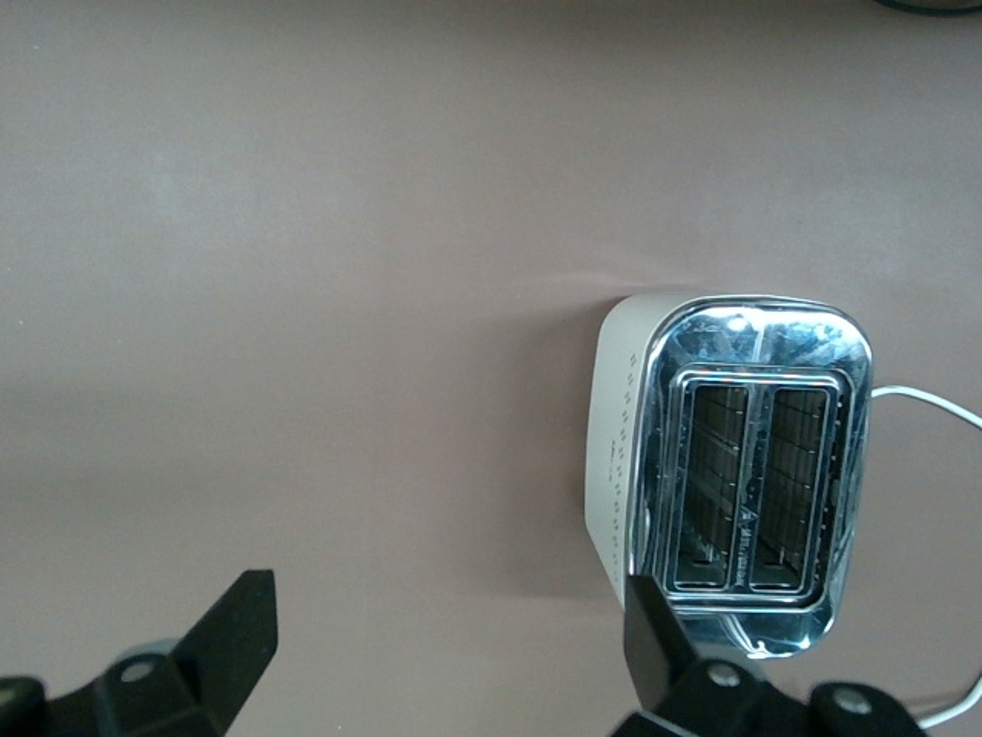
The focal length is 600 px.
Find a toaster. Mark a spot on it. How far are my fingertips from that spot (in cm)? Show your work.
Where the fingertips would meet: at (455, 587), depth ≈ 16.4 cm
Toaster: at (728, 429), depth ≈ 39.0 cm
Ahead = object depth - fingertip depth = 39.0 - 16.4 = 22.6 cm
Right of the fingertips ≈ 16.4 cm
Down from the fingertips ≈ -2.1 cm
Straight-line distance = √(ahead² + right² + down²) = √(22.6² + 16.4² + (-2.1)²) = 28.0 cm
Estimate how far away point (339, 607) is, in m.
0.582
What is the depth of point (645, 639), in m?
0.127
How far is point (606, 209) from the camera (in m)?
0.534
